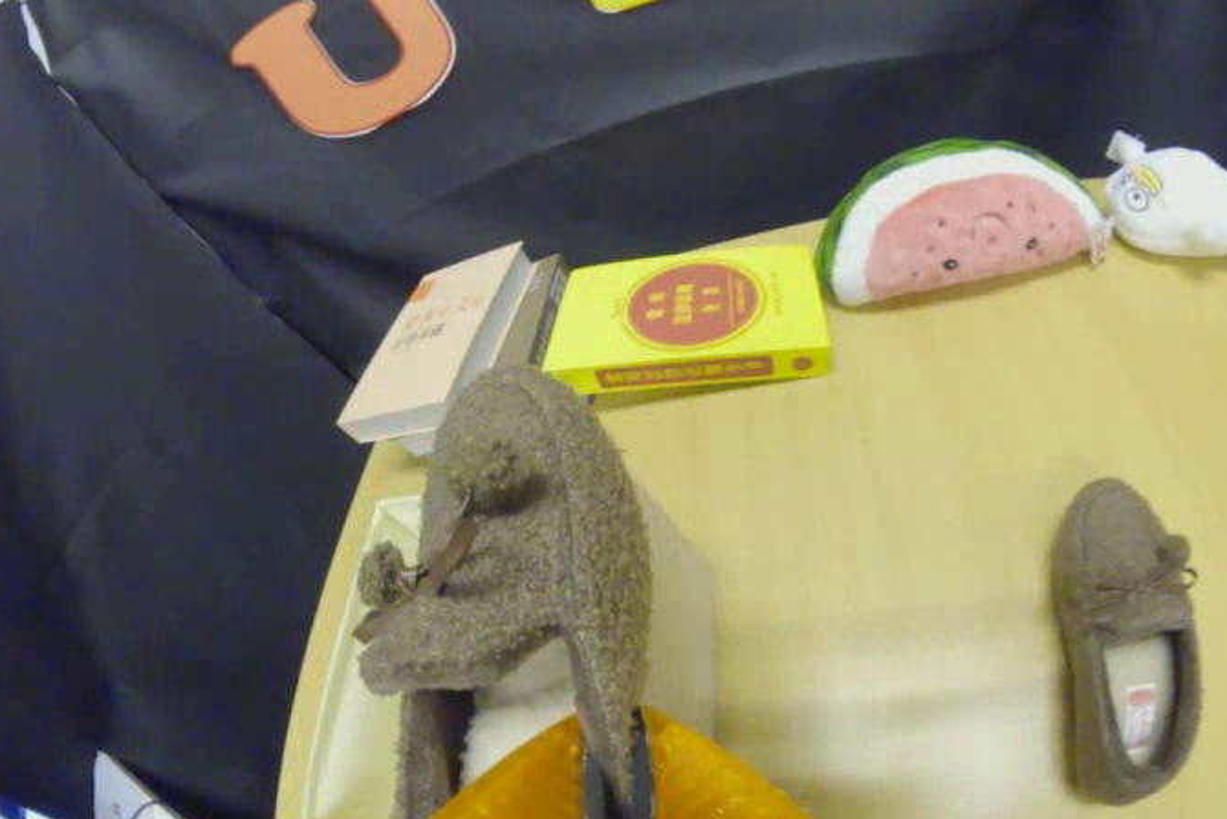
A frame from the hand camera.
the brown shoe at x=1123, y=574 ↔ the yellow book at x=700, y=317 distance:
43.3 cm
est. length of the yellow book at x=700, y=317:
26.3 cm
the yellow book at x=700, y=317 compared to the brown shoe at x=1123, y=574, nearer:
the brown shoe
